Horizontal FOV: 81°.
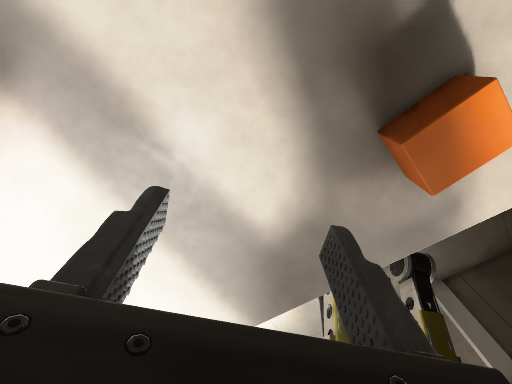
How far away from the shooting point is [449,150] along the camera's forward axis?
241mm

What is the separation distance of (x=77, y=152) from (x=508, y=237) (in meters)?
1.771

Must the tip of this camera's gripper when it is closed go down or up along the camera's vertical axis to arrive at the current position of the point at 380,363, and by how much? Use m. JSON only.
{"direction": "down", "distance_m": 0.020}

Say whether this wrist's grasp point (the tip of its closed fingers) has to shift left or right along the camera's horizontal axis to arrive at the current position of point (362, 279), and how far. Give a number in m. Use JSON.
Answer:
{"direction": "right", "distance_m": 0.044}

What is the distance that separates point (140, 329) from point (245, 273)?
0.976 feet

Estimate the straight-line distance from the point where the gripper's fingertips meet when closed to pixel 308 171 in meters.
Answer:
0.161

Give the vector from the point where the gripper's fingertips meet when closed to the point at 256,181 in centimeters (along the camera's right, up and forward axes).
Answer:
(0.4, 2.7, 15.0)

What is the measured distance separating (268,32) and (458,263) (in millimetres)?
1624

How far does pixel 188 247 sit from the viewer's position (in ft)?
1.085

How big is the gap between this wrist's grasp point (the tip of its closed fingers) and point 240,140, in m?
0.149

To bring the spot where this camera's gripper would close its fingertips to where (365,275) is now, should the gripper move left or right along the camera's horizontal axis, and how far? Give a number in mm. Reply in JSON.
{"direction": "right", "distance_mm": 46}

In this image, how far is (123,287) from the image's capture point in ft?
0.314

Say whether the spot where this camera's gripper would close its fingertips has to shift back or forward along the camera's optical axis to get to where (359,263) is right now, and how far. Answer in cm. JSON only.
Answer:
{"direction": "back", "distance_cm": 2.9}

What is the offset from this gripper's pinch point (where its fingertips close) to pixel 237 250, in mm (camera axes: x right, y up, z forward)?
(-17, -49, 181)

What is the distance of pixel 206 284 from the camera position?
1.151ft

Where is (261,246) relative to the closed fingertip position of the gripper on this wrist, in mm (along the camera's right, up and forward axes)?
(10, -44, 180)

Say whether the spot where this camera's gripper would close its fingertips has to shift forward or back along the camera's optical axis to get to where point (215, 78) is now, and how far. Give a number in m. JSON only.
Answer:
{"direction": "forward", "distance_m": 0.112}

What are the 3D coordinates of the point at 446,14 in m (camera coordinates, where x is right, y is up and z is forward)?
(0.156, 0.146, 0.247)

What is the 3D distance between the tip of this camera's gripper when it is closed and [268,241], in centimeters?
18.2

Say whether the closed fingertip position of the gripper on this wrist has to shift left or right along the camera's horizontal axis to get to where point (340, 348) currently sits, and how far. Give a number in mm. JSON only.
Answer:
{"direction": "right", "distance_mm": 22}
